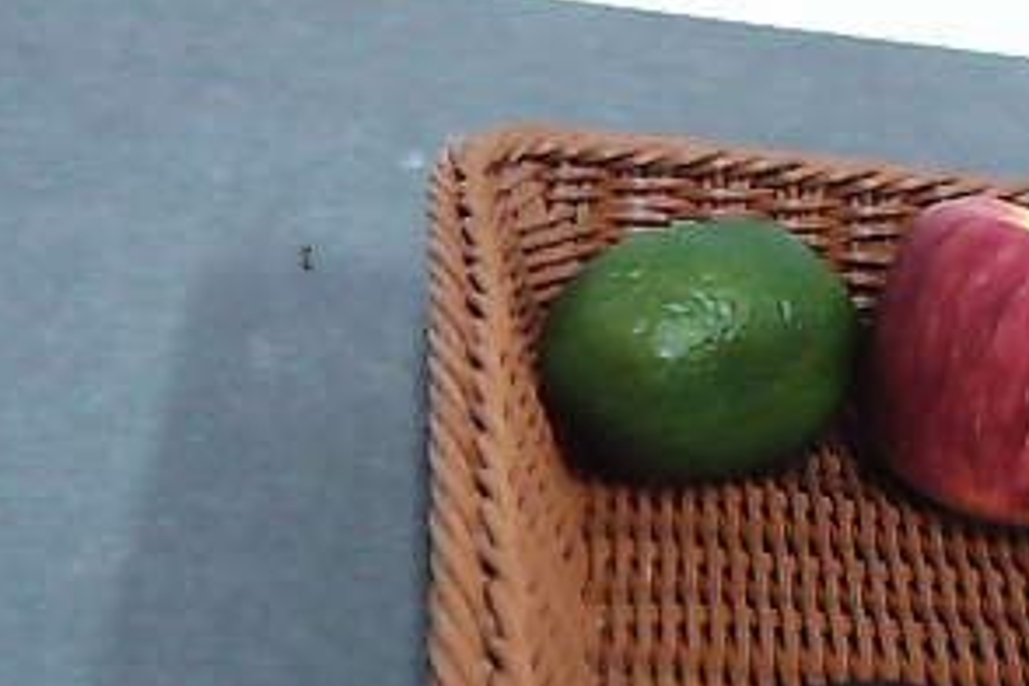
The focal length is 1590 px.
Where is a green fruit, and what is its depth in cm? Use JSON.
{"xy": [698, 348], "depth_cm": 33.7}
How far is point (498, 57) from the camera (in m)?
0.636
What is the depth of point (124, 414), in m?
0.378
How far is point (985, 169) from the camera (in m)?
0.612
